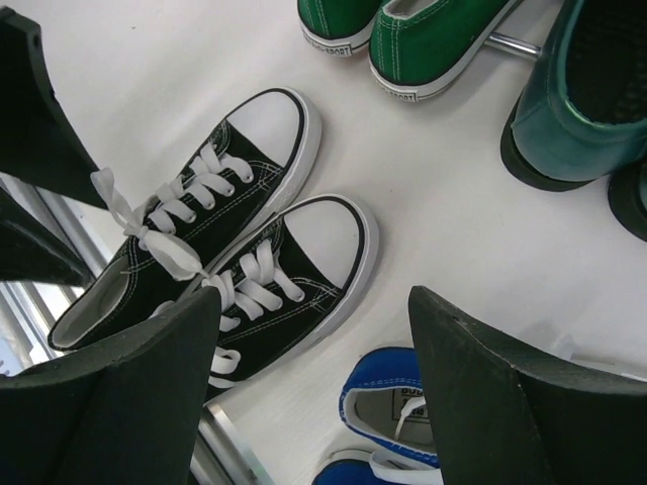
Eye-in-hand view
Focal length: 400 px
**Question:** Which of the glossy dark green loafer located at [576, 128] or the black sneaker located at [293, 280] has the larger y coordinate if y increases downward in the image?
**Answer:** the black sneaker

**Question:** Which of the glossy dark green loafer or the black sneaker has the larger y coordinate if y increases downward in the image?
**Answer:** the black sneaker

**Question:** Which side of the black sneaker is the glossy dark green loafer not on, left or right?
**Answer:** left

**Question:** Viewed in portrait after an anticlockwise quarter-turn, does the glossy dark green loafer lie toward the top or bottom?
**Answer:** top

